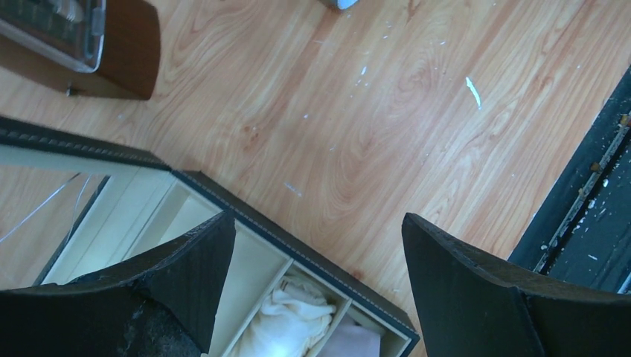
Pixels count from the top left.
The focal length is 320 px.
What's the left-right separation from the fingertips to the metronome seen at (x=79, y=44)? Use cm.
About 18.1 cm to the left.
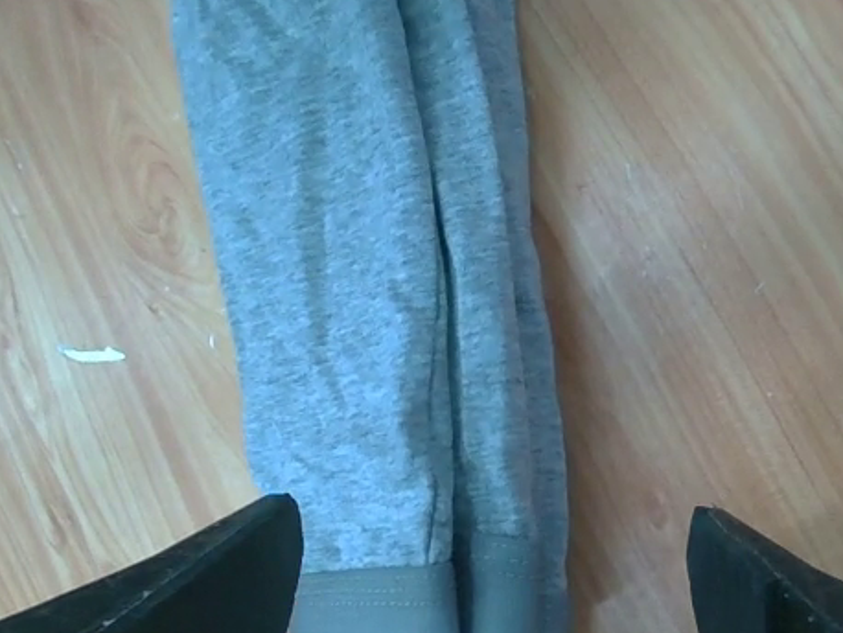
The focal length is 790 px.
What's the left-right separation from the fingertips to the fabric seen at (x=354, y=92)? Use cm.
About 3.5 cm to the left.
